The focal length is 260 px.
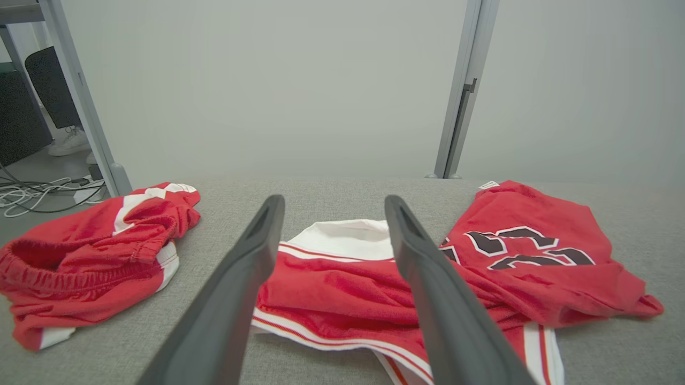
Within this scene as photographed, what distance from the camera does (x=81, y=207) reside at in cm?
96.6

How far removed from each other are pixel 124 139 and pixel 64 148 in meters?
1.154

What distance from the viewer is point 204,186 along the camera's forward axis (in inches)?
16.91

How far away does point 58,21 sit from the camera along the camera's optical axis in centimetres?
59.6

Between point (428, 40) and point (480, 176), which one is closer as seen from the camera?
point (428, 40)

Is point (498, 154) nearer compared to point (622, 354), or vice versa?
point (622, 354)

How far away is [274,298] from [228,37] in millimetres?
632

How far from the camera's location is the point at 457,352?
2.08 inches

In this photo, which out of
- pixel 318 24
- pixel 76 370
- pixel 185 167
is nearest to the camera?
pixel 76 370

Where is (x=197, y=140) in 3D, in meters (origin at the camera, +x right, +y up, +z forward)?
(-0.404, 0.125, 0.727)

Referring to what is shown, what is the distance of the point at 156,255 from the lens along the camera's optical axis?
239 mm

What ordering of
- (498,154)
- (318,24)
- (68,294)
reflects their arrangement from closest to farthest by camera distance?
1. (68,294)
2. (318,24)
3. (498,154)

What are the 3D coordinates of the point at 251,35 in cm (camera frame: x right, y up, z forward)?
(-20.9, 34.7, 59.8)

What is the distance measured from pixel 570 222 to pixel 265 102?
645mm

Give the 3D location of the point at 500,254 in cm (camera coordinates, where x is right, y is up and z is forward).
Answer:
(14.0, -6.2, 22.9)

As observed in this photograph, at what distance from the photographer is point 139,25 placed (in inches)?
23.36

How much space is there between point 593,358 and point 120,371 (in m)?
0.340

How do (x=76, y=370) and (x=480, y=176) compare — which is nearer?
(x=76, y=370)

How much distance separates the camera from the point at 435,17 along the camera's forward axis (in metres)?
0.567

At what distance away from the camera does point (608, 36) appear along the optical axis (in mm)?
560

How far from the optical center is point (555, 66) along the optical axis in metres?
0.598

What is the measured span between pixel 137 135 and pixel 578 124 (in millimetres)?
1196

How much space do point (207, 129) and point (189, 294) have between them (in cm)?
59.1
